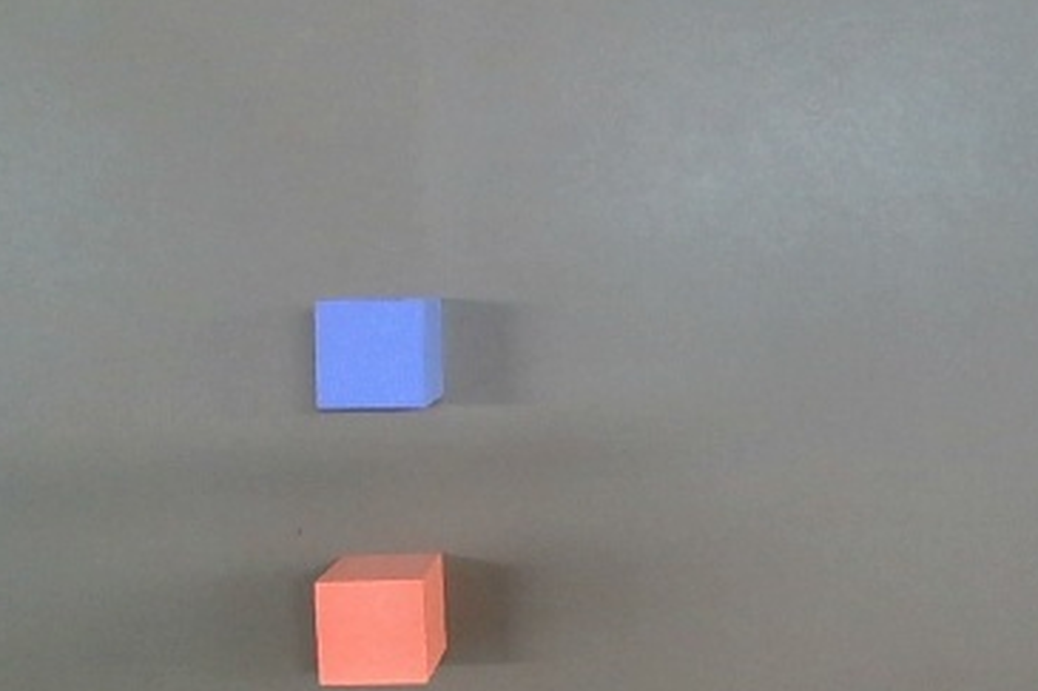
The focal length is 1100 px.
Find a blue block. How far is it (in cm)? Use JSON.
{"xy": [379, 362], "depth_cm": 60.4}
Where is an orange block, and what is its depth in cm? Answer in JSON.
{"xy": [379, 604], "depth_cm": 61.7}
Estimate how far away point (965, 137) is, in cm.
65.1
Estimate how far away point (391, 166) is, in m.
0.660
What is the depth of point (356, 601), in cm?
61.7
